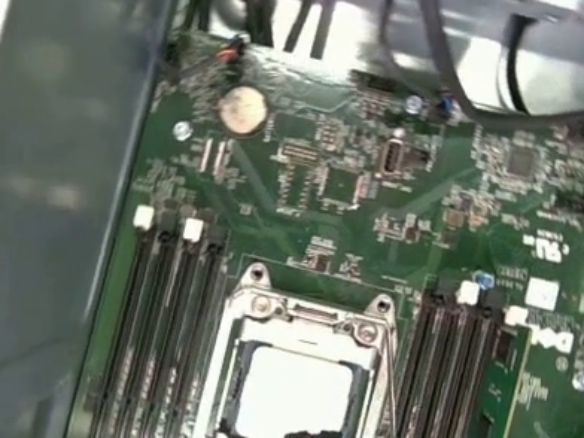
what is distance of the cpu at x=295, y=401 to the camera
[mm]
The depth is 247 mm.
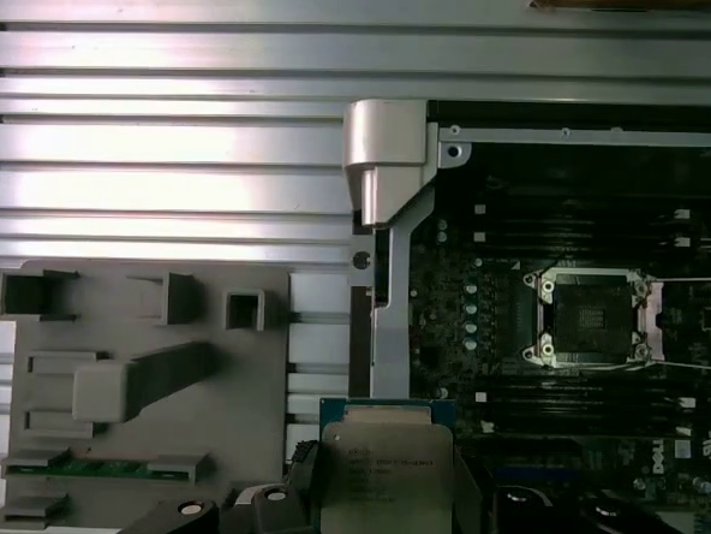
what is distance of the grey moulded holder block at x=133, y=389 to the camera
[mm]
The depth is 242 mm.
